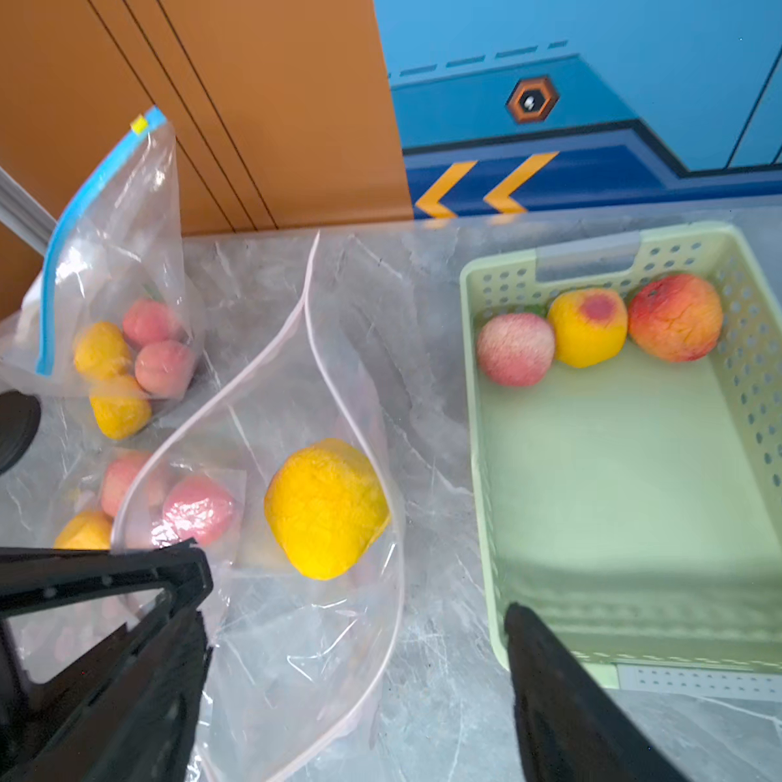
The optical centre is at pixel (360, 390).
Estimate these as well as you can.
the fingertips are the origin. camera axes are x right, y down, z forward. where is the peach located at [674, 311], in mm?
(253, -103, 252)
